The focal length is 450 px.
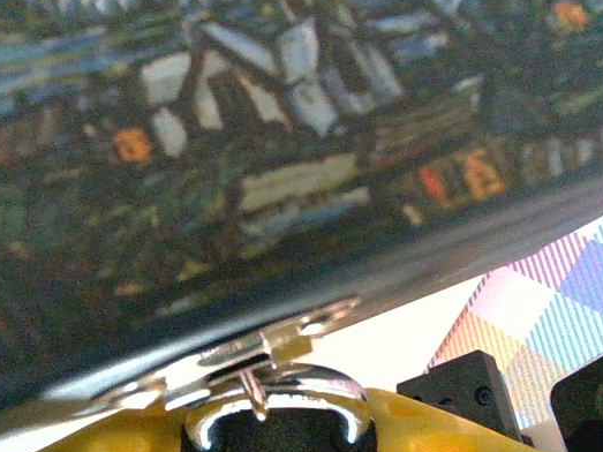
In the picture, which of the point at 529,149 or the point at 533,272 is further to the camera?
the point at 533,272

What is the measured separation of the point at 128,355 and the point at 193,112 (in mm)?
31

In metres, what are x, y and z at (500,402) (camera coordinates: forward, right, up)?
(0.156, 0.069, -0.061)

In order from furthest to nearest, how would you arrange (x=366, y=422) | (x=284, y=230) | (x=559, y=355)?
(x=559, y=355)
(x=366, y=422)
(x=284, y=230)

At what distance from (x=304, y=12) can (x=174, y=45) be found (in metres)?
0.019

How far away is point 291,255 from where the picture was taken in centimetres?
5.2

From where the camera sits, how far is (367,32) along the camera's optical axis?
2.53 inches

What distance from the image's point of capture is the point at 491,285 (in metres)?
0.713

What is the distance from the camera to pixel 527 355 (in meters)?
0.658

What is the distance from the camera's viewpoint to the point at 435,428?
7.3 cm

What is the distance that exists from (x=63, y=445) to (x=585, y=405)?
128 mm

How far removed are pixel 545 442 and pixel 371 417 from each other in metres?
0.103

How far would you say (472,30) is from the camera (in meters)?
0.063

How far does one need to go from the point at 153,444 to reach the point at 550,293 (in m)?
0.712

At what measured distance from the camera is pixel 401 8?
0.065 metres

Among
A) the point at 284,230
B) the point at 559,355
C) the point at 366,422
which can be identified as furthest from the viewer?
the point at 559,355

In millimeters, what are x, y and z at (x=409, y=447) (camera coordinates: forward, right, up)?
(68, 17, -34)

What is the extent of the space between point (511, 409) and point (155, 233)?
15.5 centimetres

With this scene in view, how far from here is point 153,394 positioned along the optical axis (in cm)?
6.6

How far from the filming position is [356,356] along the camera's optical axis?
482 mm

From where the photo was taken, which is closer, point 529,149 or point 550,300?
point 529,149

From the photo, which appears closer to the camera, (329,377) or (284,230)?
(284,230)

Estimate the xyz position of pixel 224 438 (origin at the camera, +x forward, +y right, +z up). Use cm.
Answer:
(7.1, -1.2, -3.4)
